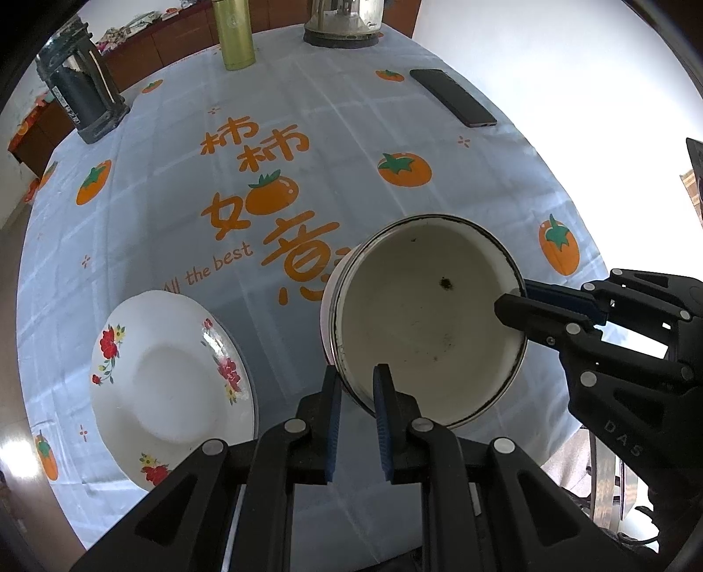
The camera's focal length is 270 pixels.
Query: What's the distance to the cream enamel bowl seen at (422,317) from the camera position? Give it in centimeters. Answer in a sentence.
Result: The z-distance from the camera to the cream enamel bowl seen at (422,317) is 16.6 centimeters.
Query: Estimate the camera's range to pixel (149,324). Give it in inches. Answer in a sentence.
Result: Measured from the camera, pixel (149,324) is 7.2 inches away.
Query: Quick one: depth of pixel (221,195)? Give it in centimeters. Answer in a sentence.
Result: Measured from the camera, pixel (221,195) is 24.9 centimeters away.
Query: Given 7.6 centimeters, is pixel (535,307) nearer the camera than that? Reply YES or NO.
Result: NO.
